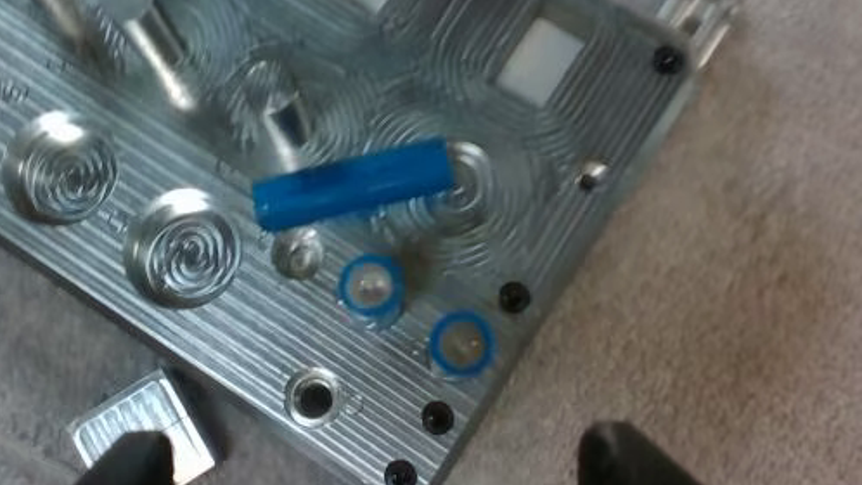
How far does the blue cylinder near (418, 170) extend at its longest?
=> Approximately 6.5 cm.
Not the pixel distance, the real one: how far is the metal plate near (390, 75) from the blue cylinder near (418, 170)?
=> Approximately 4.3 cm.
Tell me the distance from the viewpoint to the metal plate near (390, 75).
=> Approximately 36.1 cm.
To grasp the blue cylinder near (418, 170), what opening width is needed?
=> Approximately 1.7 cm.
